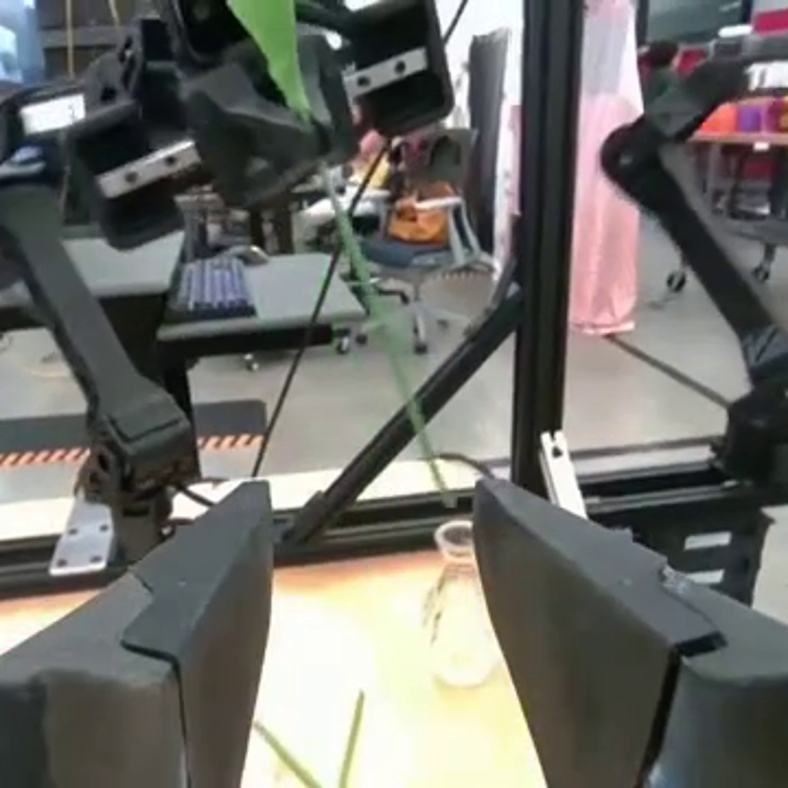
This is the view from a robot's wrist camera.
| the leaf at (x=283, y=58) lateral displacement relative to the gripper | 20 mm left |
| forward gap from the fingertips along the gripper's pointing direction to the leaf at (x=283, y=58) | 228 mm |
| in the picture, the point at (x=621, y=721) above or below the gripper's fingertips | below |
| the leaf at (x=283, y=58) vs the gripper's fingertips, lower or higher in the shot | higher |
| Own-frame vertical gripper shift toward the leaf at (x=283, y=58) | up |
